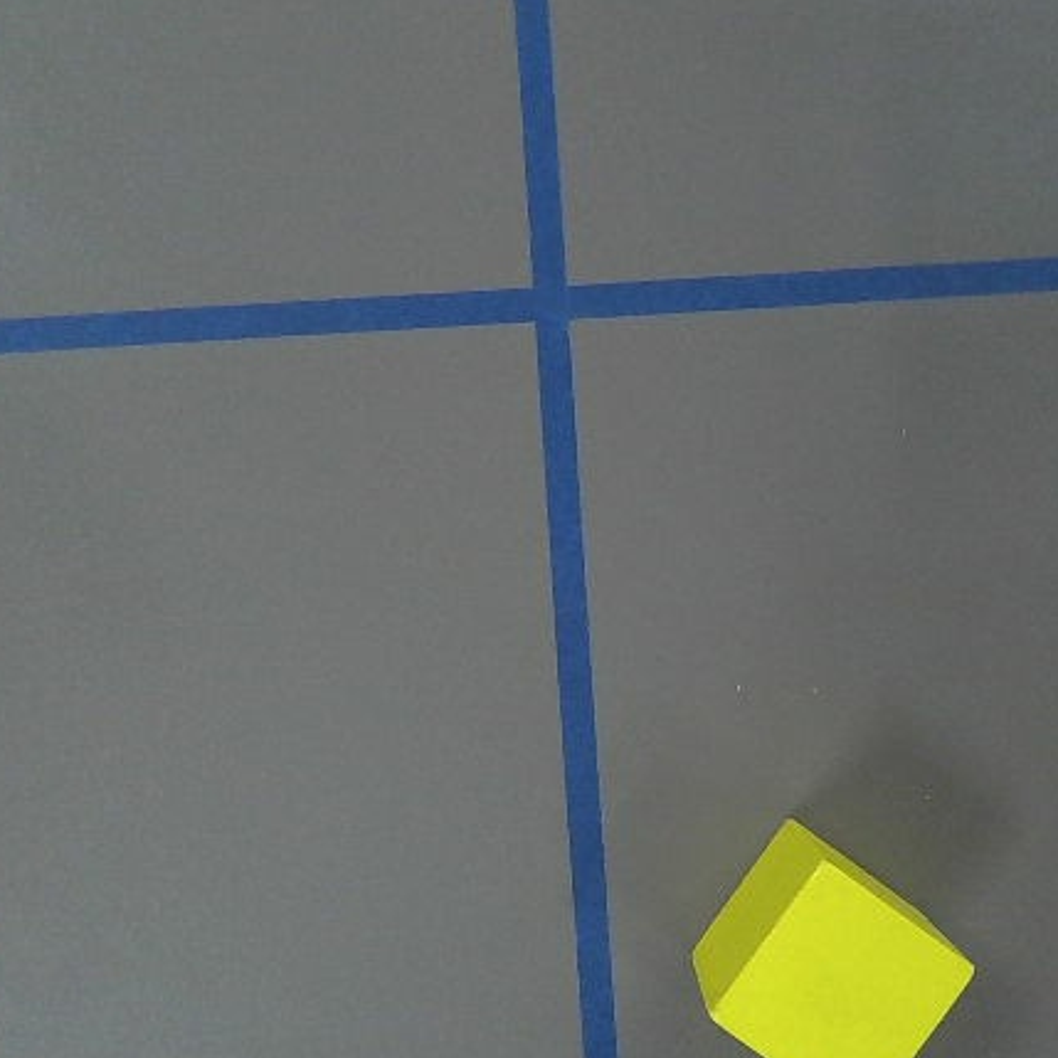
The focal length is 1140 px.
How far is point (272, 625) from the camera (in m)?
0.334
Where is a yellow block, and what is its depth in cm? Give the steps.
Location: (820, 967)
Opposite edges: (729, 902), (924, 1044)
Apparent size = sqrt((924 - 729)^2 + (1044 - 902)^2) = 241 px
True size ≈ 6.4 cm
Depth = focal length * true size / apparent size = 1140 * 6.4 / 241 = 30.3 cm
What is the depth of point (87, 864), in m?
0.335
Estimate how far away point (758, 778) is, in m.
0.338
